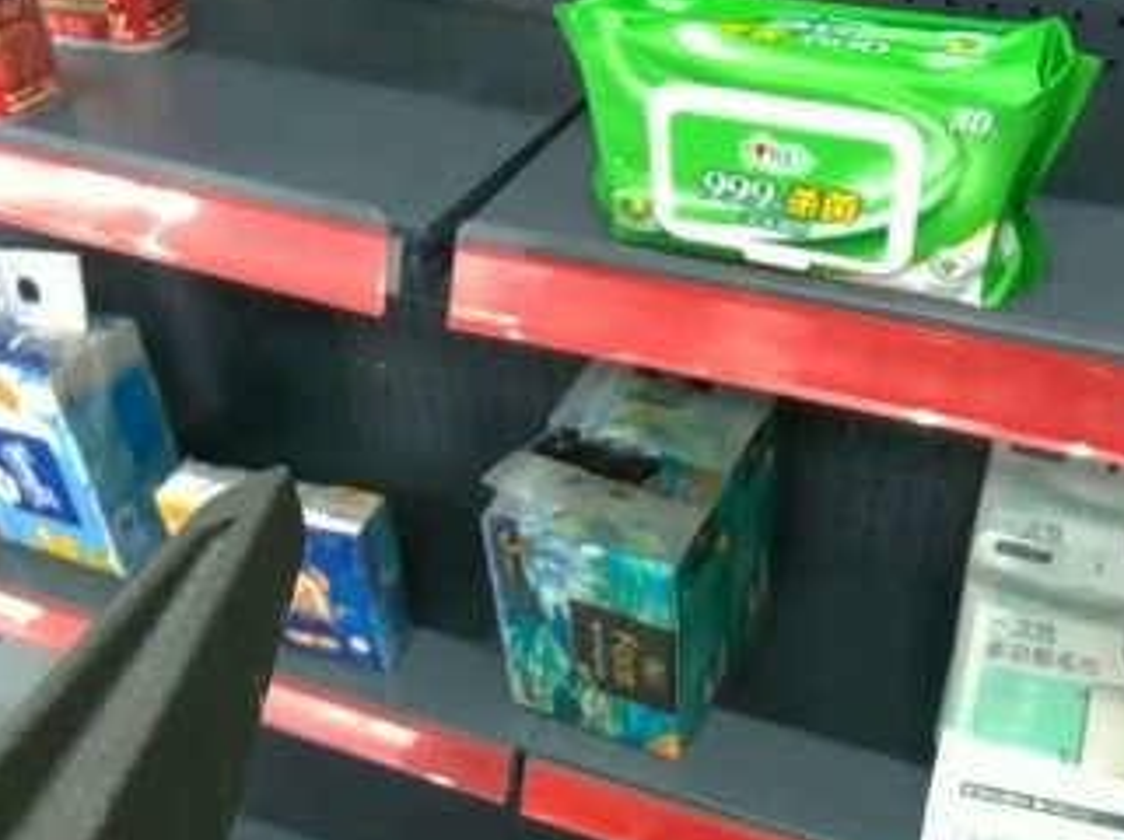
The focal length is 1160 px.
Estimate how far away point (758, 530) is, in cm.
80.2
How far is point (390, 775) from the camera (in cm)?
117.4
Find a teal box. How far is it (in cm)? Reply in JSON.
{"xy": [47, 393], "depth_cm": 78.2}
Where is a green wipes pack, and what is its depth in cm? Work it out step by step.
Location: (831, 134)
Edges: (592, 116), (1048, 167)
Size in pixels = √((1048 − 592)² + (167 − 116)²) = 459 px
True size ≈ 18.7 cm
Distance from the camera = focal length × true size ÷ size in pixels = 1160 × 18.7 ÷ 459 = 47.3 cm
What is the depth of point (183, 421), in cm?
98.8
